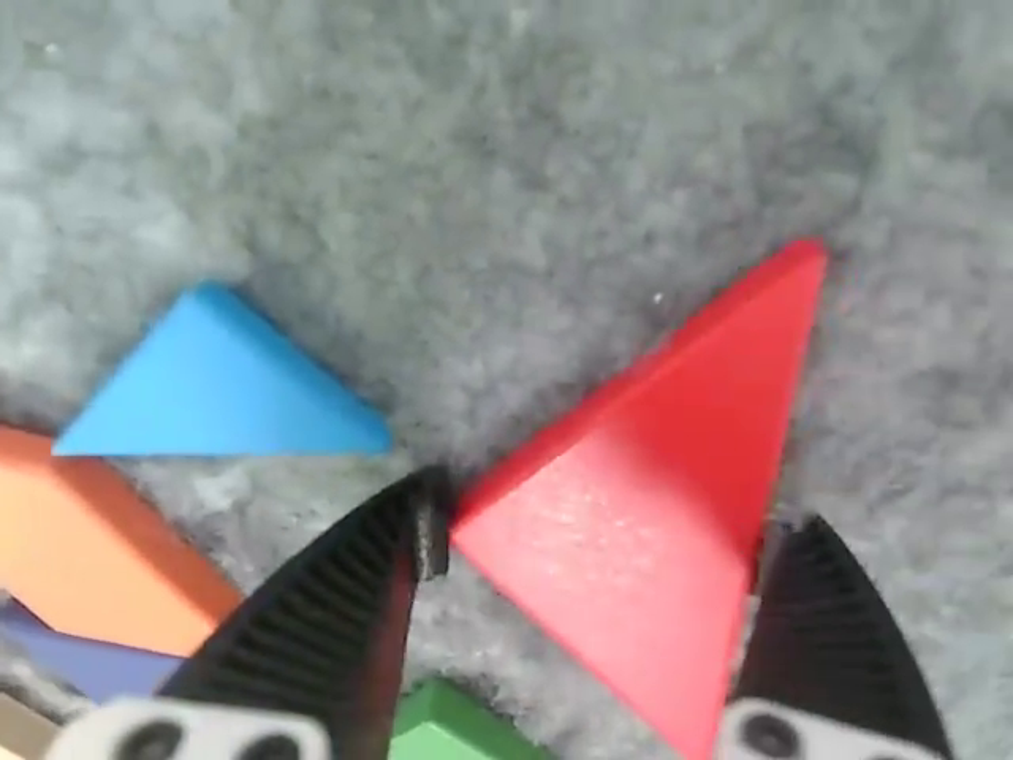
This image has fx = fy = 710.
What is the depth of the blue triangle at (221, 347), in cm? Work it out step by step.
Actual span ≈ 2.4 cm
Endpoints: (221, 285), (221, 455)
Span in the image = 455 - 285 = 170 px
Depth = focal length × actual span / span in the image = 710 × 2.4 / 170 = 10.0 cm
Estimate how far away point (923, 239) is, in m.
0.10
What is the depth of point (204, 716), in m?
0.07
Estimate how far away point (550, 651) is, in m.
0.13
